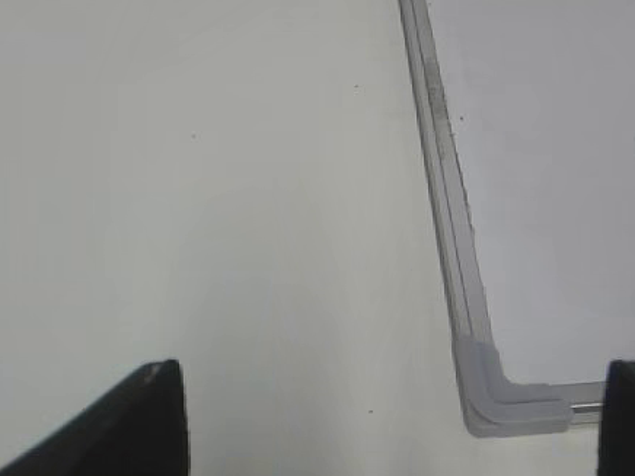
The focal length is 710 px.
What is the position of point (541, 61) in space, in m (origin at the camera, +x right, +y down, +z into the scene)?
(0.153, -0.120, 0.480)

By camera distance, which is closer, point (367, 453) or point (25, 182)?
point (367, 453)

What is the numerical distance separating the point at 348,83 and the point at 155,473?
0.414 m

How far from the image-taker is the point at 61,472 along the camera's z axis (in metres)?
0.086

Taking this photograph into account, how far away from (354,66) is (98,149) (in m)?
0.182

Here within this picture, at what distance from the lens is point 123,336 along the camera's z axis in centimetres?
39.2

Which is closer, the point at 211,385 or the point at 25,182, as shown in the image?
the point at 211,385

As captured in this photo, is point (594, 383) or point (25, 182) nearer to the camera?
point (594, 383)

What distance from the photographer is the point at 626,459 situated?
0.104 metres

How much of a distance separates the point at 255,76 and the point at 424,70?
119 millimetres

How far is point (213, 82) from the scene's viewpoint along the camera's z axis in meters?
0.507

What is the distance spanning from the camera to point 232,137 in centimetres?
47.4

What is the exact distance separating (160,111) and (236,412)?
229mm

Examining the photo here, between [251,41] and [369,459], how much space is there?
1.057 ft

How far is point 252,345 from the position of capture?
1.248ft

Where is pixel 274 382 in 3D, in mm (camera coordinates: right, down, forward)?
(-21, 73, 367)

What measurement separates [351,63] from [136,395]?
43.0 centimetres

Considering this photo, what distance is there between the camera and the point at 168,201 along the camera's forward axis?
44.6 centimetres

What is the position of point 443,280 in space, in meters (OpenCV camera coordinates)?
(0.069, 0.023, 0.391)

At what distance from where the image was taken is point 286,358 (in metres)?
0.374

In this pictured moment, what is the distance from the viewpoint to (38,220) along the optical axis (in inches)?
17.56
